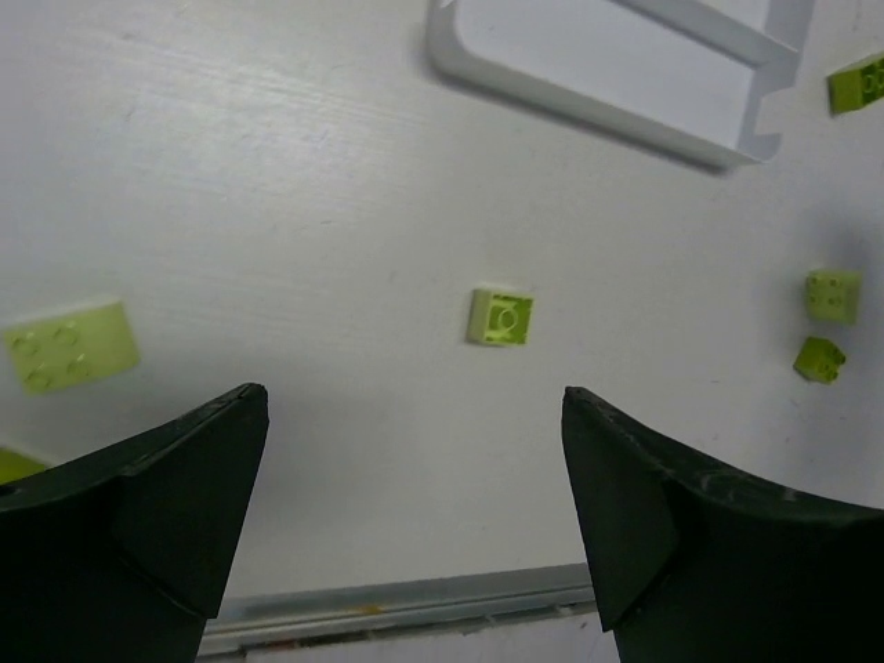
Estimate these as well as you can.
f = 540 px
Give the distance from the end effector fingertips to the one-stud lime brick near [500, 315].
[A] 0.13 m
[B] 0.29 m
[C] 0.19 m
[C] 0.19 m
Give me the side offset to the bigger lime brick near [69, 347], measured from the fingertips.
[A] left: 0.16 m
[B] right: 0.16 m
[A] left: 0.16 m
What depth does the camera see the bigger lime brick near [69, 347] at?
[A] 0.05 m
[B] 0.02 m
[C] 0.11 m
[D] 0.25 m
[D] 0.25 m
